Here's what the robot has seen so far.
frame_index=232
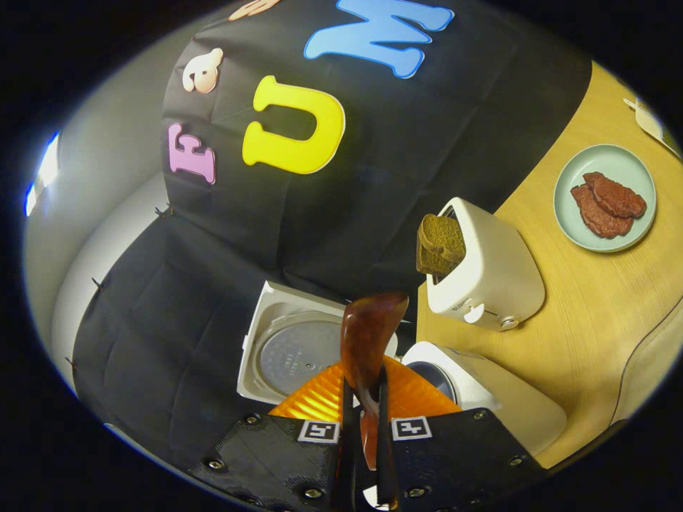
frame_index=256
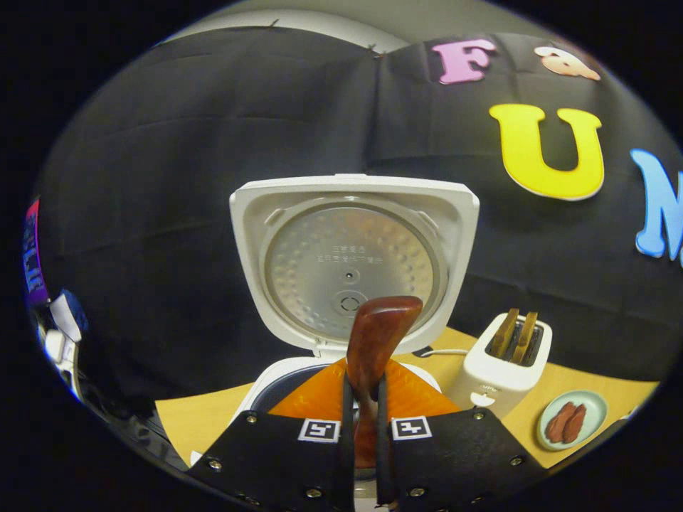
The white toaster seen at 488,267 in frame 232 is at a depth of 240 mm.
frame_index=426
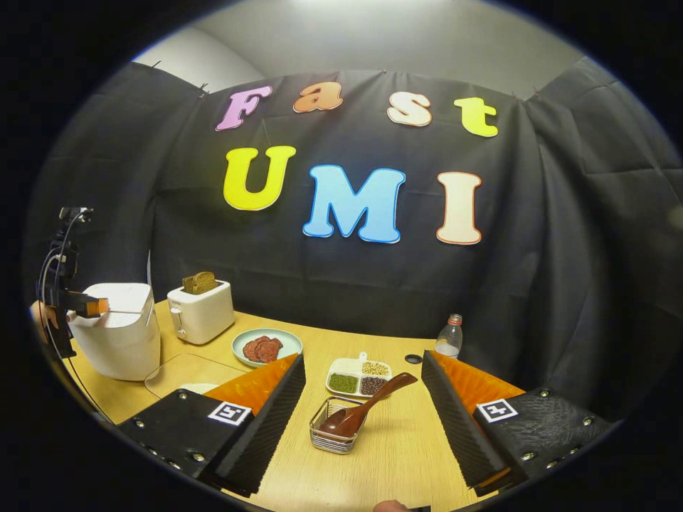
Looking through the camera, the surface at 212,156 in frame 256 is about 615 mm away.
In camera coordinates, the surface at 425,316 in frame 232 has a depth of 648 mm.
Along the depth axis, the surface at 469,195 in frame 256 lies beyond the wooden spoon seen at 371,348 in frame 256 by 64 mm.
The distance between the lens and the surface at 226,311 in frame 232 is 854 mm.
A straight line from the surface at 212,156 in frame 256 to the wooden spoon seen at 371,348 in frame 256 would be 814 mm long.
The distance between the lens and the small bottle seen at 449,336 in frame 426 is 413 mm.
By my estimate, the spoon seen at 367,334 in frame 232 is 89 mm from the camera.
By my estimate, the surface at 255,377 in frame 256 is 873 mm from the camera.
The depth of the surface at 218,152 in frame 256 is 620 mm.
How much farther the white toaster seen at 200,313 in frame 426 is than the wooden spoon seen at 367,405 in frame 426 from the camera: 271 mm.
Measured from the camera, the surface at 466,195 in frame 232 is 532 mm away.
